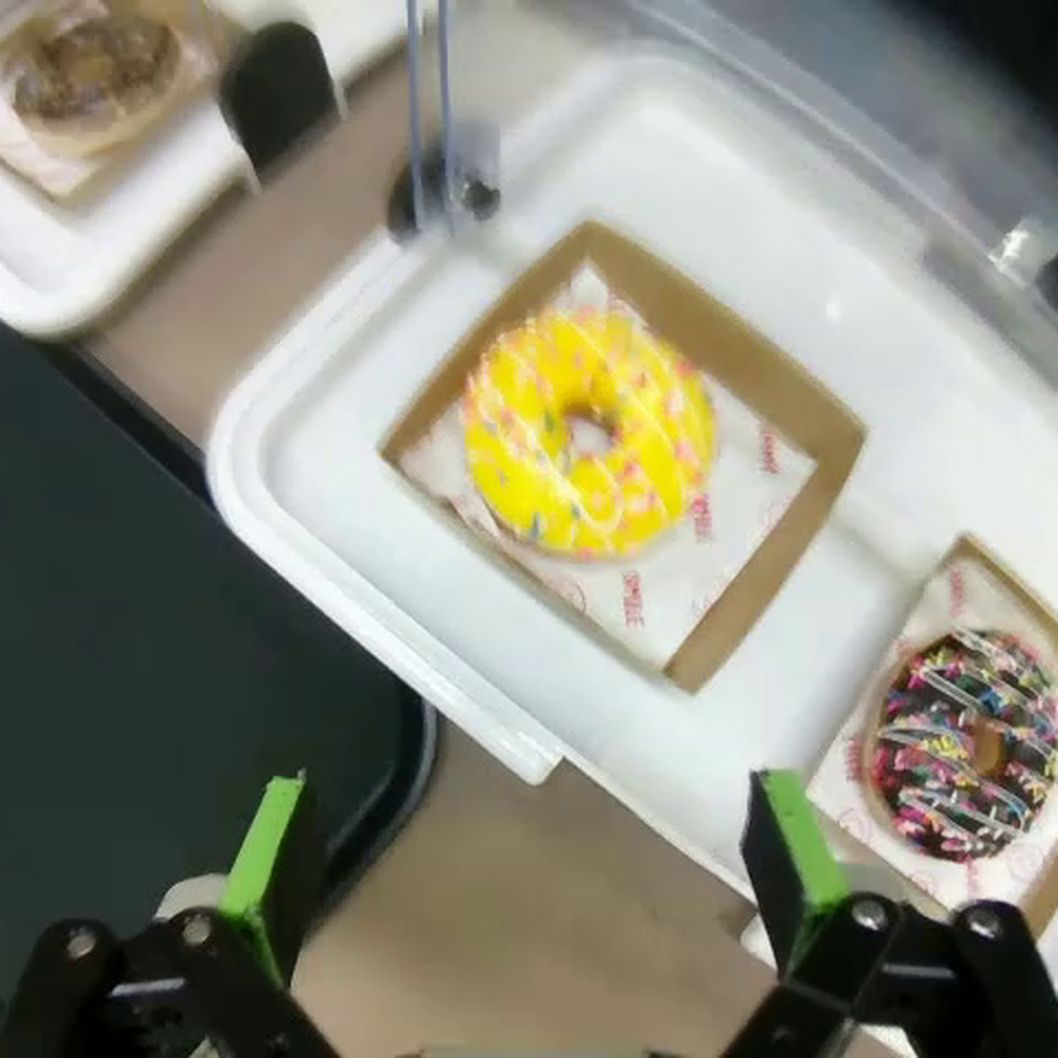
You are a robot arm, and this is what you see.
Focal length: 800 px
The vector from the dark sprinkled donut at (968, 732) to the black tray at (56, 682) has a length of 14.2 inches.
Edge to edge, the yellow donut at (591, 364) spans 3.4 inches.
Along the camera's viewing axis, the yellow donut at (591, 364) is 10.7 inches out.
